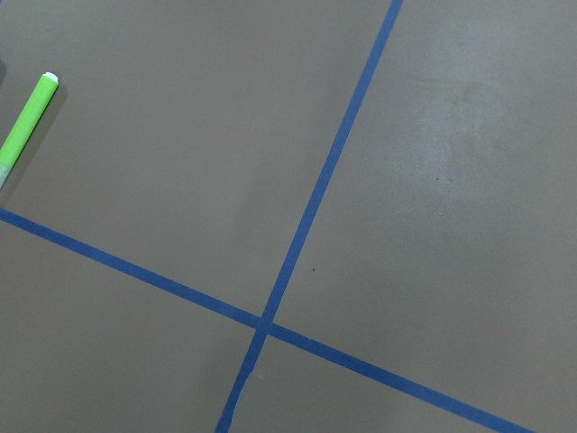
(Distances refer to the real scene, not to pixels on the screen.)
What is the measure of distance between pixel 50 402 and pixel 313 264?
24.6 cm

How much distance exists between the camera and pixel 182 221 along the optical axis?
368mm

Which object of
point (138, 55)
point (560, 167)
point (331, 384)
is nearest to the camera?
point (331, 384)

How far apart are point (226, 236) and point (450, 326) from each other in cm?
19.7

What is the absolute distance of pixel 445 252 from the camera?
0.341 metres

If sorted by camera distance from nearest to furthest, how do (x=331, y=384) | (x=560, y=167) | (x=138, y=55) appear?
(x=331, y=384), (x=560, y=167), (x=138, y=55)

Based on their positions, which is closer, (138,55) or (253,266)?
(253,266)

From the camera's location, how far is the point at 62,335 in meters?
0.356

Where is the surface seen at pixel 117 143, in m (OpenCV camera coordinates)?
(-0.161, -0.067, 0.392)

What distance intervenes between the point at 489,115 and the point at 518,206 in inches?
3.31

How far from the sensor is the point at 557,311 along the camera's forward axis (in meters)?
0.322

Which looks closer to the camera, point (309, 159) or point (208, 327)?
point (208, 327)

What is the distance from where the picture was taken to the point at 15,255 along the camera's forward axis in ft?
1.235

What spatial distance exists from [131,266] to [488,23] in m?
0.392

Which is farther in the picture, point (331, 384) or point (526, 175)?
point (526, 175)

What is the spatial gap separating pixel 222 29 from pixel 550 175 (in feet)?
1.073

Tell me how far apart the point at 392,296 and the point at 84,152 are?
30.9cm

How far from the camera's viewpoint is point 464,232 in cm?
34.3

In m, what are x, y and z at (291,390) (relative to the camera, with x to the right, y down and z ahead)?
(0.002, 0.138, 0.328)

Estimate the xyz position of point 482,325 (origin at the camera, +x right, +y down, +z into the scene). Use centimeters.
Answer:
(15.2, 8.6, 32.5)

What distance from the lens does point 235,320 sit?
13.56 inches

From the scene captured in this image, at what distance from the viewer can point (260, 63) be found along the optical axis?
1.301 ft

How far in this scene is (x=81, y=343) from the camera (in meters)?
0.352
